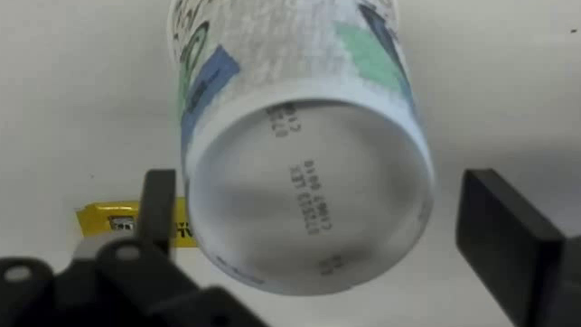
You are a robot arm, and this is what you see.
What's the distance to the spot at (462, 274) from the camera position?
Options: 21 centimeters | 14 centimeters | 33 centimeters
33 centimeters
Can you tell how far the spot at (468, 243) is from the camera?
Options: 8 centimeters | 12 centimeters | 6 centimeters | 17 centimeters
17 centimeters
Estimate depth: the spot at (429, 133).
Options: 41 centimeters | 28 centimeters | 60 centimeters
28 centimeters
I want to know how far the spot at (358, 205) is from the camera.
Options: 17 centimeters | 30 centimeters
17 centimeters
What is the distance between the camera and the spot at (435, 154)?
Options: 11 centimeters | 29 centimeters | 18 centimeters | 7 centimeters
29 centimeters
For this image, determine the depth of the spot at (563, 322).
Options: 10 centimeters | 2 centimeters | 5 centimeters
10 centimeters
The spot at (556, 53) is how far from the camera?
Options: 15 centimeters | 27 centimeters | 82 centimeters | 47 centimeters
27 centimeters
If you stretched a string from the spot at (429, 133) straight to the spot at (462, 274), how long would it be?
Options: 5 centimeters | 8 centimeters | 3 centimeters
8 centimeters
